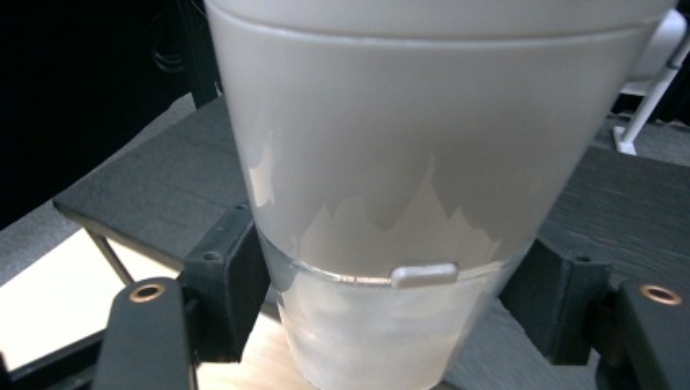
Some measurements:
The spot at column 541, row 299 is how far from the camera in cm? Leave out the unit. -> 7.9
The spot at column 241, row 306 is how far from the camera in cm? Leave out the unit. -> 7.7
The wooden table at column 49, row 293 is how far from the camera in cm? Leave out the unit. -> 40.0
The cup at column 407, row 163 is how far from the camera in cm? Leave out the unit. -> 4.8
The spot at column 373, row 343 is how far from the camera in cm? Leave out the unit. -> 7.7
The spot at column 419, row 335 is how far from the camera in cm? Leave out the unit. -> 7.6
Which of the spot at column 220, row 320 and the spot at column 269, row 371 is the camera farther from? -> spot at column 269, row 371
